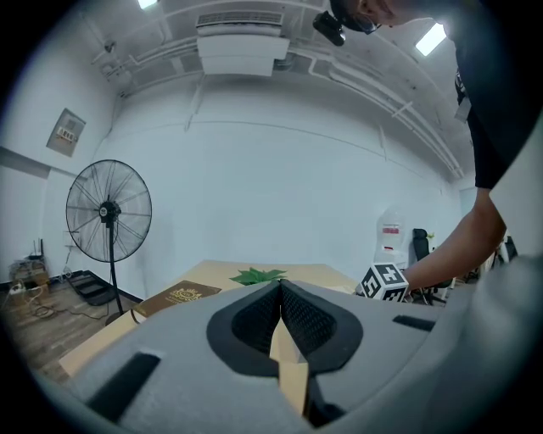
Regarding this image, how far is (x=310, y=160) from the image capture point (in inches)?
47.91

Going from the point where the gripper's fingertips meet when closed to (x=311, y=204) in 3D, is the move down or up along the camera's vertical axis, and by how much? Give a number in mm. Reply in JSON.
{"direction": "up", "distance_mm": 175}

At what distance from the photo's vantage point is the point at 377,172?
4.410 feet

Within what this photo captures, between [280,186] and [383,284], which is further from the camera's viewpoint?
[280,186]

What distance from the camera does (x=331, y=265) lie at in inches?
45.56

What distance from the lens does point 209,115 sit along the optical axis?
1.111 meters

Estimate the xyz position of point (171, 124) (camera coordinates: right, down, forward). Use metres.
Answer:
(-1.160, -1.068, 1.037)

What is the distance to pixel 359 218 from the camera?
124.7cm

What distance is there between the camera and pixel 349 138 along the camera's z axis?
1322 millimetres

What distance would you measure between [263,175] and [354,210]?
1.012m

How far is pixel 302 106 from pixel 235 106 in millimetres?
805

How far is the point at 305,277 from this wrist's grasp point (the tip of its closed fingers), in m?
0.711

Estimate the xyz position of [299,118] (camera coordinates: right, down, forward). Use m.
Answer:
(0.292, -1.147, 1.247)

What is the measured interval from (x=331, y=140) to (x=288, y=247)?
4.220 ft

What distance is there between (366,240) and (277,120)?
165.3 centimetres

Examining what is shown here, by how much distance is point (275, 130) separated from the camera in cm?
119.3

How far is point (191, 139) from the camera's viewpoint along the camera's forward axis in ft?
3.505

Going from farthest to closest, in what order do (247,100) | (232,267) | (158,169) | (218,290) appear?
1. (247,100)
2. (158,169)
3. (232,267)
4. (218,290)

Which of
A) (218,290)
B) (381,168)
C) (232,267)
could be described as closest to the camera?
(218,290)

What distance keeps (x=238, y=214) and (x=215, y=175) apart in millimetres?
430

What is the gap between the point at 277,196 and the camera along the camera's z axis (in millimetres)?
1142

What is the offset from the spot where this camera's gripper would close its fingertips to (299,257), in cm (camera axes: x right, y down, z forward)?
(22.2, 30.8, 101.3)

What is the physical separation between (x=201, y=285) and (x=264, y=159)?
111.3 centimetres

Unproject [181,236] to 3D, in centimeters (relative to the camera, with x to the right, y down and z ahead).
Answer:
(-82.4, 17.5, 100.6)

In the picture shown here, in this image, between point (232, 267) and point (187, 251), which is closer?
point (232, 267)

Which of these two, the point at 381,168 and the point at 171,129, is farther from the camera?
the point at 381,168

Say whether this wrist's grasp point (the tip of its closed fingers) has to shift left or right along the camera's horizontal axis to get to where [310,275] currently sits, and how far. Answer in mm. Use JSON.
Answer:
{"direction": "right", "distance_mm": 232}
